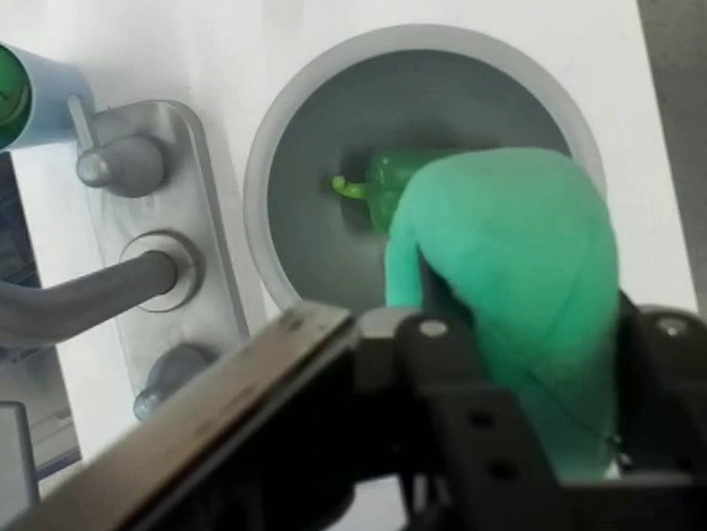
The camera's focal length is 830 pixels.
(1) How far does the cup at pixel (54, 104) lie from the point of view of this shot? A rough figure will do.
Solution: Depth: 34 cm.
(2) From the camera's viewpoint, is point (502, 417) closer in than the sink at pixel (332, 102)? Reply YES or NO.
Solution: YES
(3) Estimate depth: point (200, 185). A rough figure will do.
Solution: Point (200, 185) sits about 38 cm away.
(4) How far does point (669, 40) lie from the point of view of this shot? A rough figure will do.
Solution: 119 cm.
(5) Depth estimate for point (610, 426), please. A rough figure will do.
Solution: About 14 cm from the camera.
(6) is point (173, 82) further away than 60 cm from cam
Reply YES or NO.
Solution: NO
